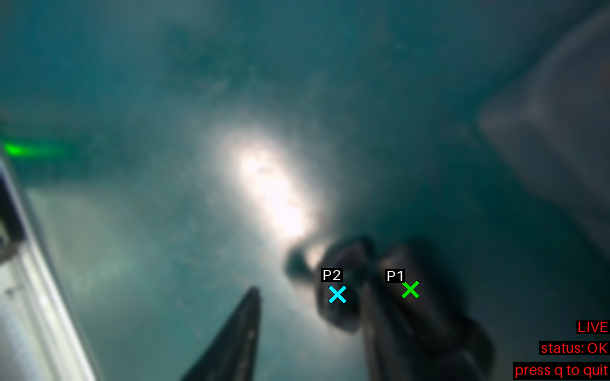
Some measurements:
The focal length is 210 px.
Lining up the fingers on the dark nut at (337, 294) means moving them 0.010 meters to the right and 0.006 meters up.
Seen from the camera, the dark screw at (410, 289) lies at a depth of 0.076 meters.
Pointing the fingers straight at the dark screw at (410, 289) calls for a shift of 0.034 meters to the right and 0.022 meters up.
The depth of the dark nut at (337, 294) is 0.093 meters.
